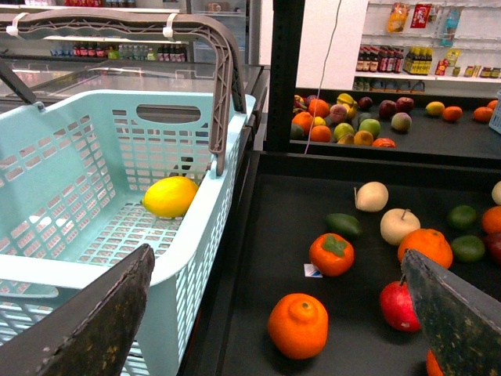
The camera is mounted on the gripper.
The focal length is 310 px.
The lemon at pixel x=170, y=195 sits 40.2 cm from the gripper's fingertips.
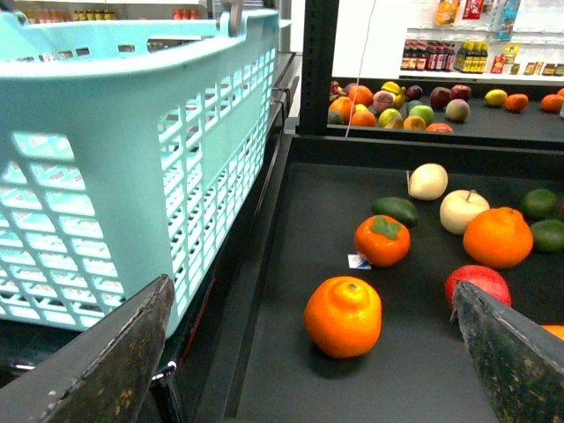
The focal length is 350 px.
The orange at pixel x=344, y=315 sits 32.5 cm from the gripper's fingertips.
